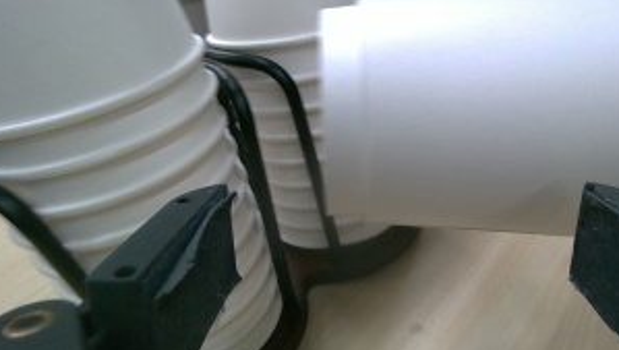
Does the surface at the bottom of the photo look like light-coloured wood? Yes, it looks like pale wood.
Which is further off, the tilted cup at pixel (559,88) or the spot at pixel (166,170)? the spot at pixel (166,170)
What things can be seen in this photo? Stacked white cups, a black wire holder, a white cylinder on its side, black gripper fingers and a table.
distance from the spot at pixel (166,170) to the tilted cup at pixel (559,88) (inches)? 4.8 in
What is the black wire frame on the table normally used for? It is used to hold things upright and keep them tidy.
From this vantage point, how far off is the spot at pixel (255,177) (inches)? 7.6 in
